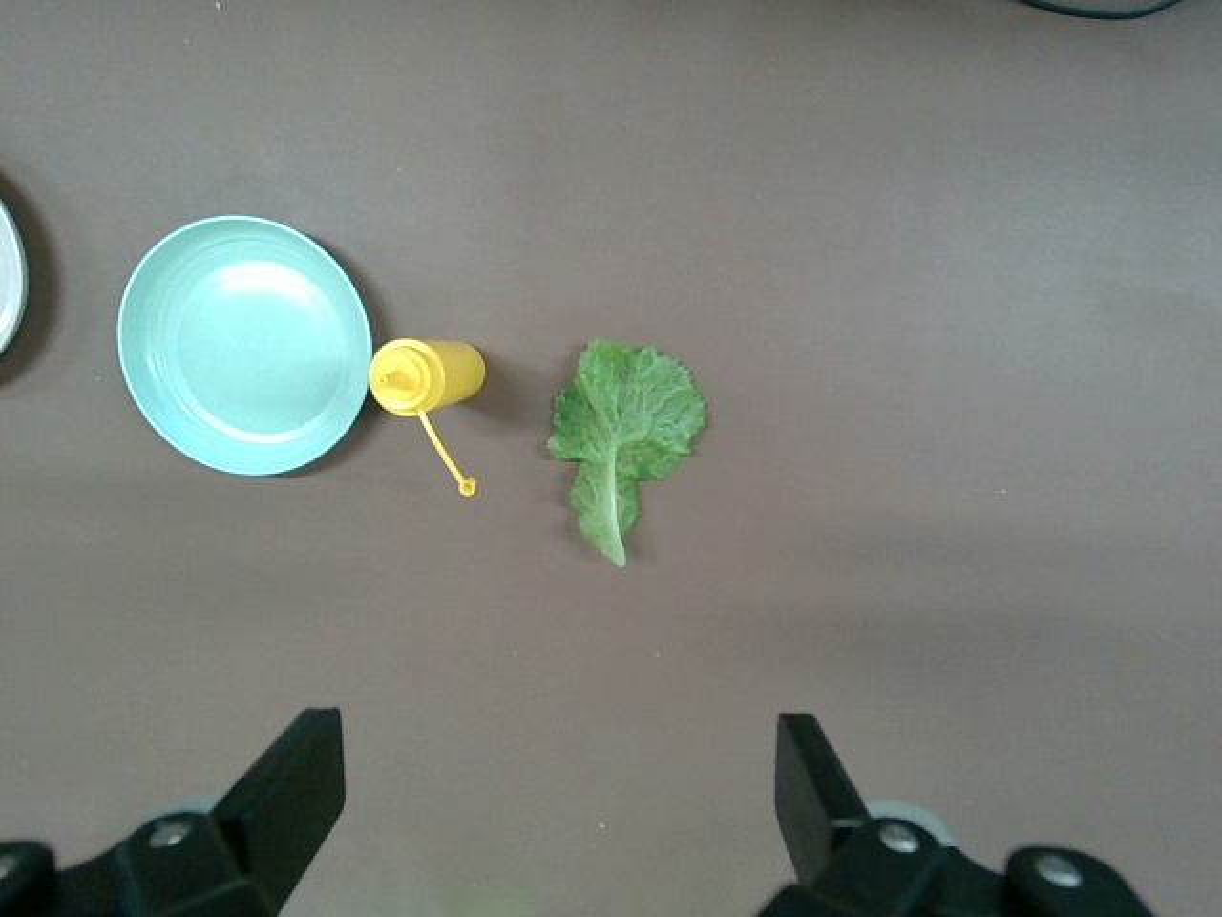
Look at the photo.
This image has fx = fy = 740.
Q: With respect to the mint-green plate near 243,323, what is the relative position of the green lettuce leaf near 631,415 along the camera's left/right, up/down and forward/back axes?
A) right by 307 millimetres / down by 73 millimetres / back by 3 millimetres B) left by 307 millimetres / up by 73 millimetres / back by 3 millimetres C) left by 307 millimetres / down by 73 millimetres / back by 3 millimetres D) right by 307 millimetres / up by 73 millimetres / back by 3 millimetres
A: A)
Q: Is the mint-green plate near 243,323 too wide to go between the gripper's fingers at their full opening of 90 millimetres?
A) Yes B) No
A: A)
